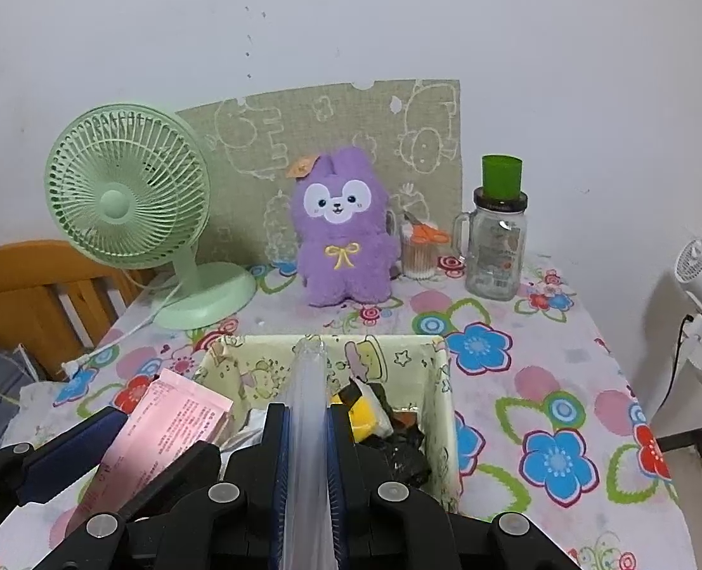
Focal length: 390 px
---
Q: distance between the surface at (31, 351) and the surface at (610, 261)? 1379 mm
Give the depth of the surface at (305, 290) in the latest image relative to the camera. 543 mm
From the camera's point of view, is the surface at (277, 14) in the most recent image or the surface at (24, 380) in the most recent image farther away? the surface at (24, 380) in the most recent image
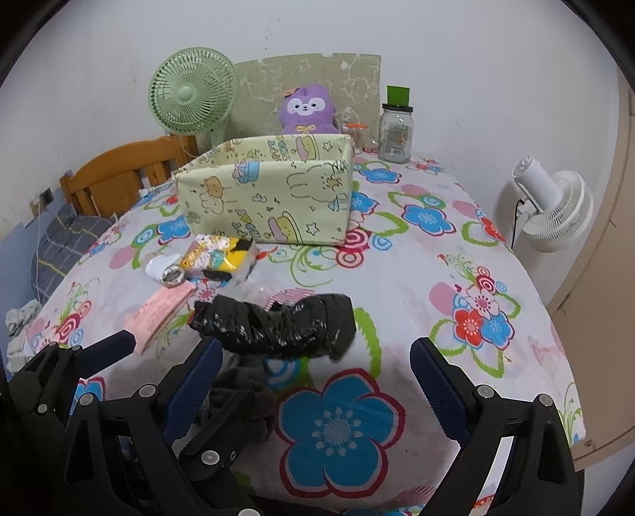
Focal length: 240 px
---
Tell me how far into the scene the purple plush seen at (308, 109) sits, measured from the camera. 484 mm
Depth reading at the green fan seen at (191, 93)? 355 mm
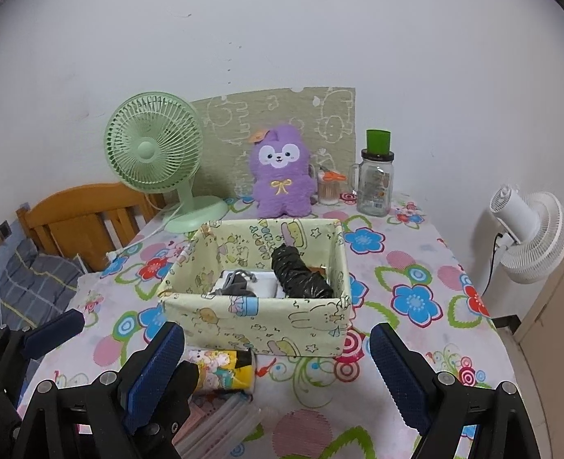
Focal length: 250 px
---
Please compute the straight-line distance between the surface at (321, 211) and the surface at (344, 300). 386 mm
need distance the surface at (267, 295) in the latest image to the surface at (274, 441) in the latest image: 181 mm
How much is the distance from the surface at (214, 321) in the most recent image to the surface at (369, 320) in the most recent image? 197 mm
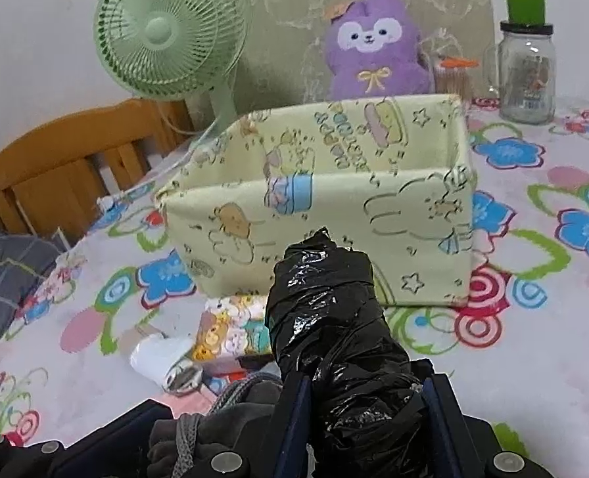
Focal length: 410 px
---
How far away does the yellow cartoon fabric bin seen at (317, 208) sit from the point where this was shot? 222 mm
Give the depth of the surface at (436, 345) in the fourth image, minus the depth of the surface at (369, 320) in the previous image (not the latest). -76 mm
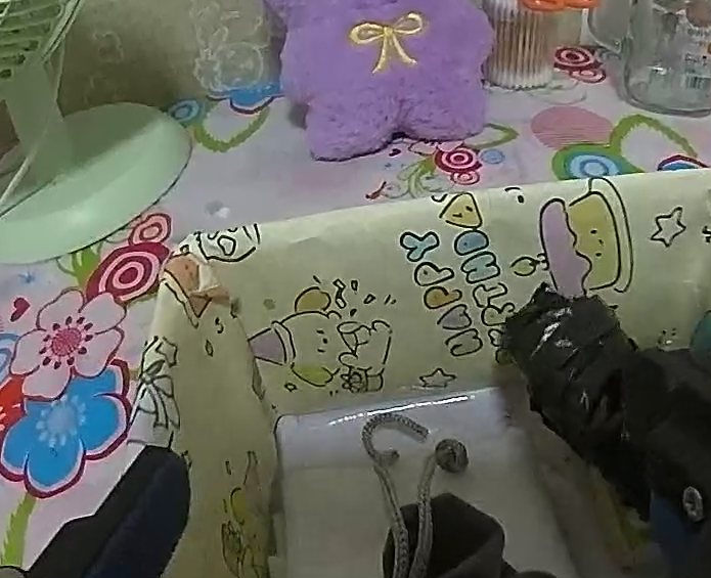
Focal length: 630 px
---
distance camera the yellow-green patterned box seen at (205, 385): 180 mm
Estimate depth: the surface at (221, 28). 466 mm
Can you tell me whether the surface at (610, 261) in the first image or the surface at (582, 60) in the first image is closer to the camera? the surface at (582, 60) in the first image
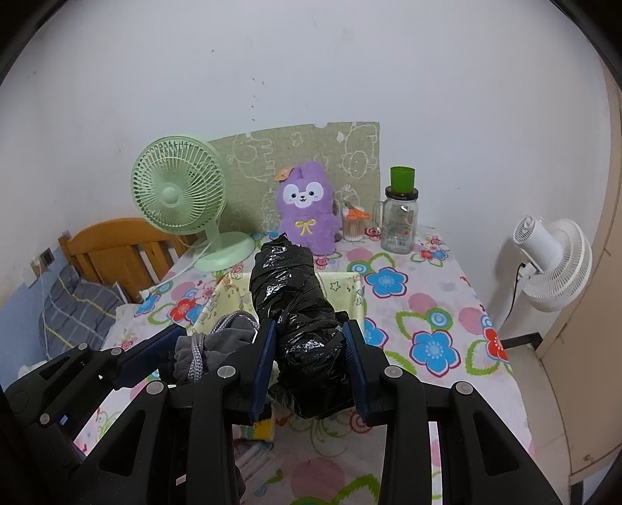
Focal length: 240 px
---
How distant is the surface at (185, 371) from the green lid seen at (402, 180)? 471 mm
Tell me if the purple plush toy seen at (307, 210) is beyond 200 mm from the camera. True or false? true
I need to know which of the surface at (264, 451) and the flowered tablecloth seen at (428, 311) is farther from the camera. the flowered tablecloth seen at (428, 311)
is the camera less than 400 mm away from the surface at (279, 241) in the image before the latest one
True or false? true
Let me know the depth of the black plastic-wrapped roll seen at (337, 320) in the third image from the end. 132 mm
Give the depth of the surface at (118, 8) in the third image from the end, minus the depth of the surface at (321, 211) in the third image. -142 mm
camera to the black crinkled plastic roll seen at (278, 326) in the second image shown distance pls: 156 mm
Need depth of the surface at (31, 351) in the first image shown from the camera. 785 mm
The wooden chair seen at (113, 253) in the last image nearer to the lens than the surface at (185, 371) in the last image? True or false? false
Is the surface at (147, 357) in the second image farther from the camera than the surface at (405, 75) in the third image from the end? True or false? false
